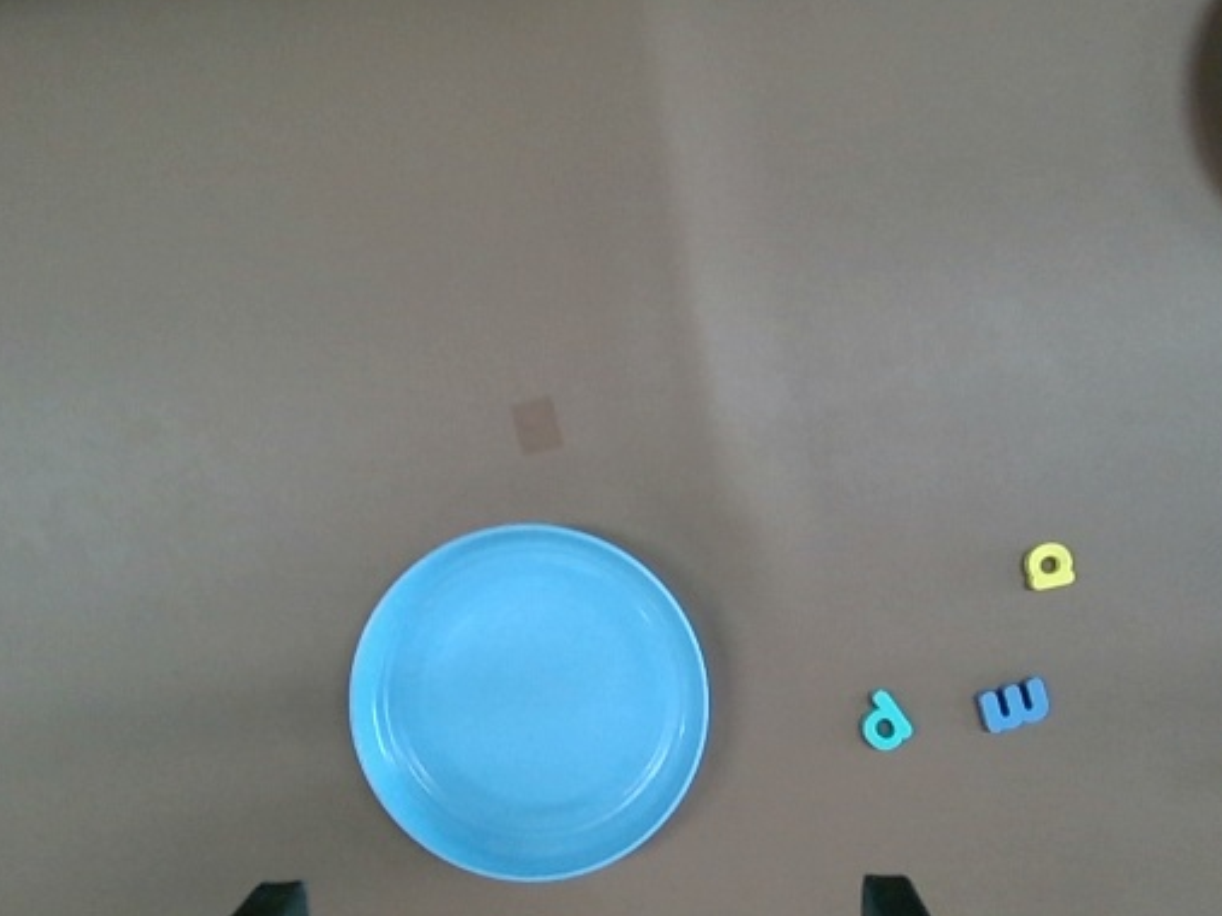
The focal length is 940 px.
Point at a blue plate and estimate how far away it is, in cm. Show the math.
Location: (531, 702)
Endpoints: (350, 703), (707, 703)
Span in the image = 707 - 350 = 357 px
Physical span ~ 19.6 cm
Depth = focal length * physical span / span in the image = 940 * 19.6 / 357 = 51.6 cm
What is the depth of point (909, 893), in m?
0.14
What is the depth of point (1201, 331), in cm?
52.3
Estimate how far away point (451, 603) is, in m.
0.52
